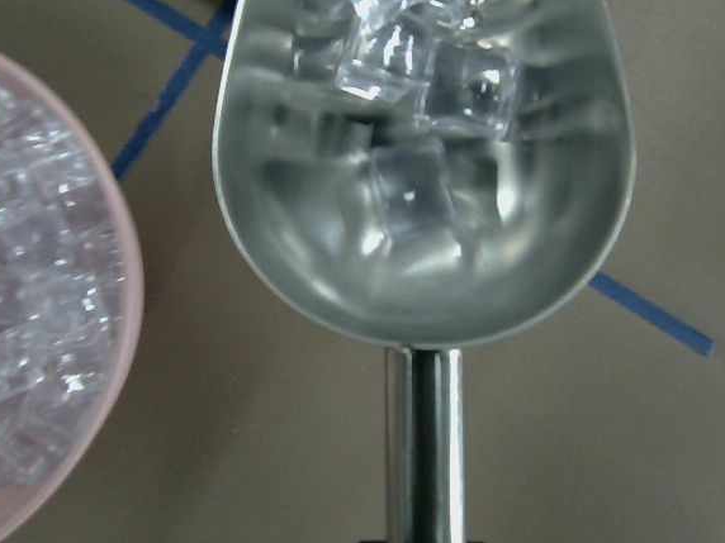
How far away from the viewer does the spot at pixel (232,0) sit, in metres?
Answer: approx. 0.312 m
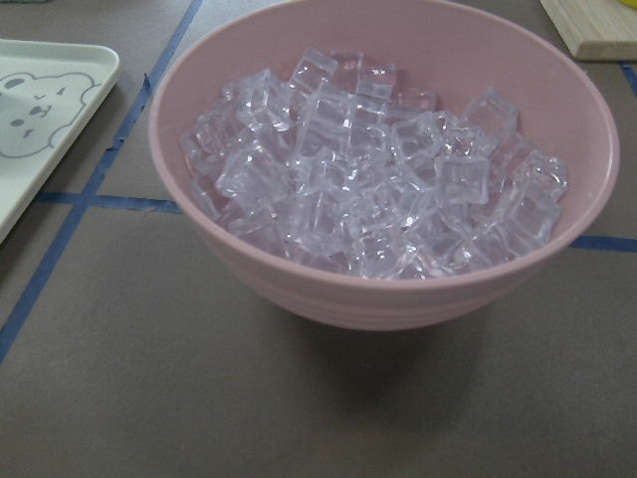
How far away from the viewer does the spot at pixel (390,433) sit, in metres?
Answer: approx. 0.210 m
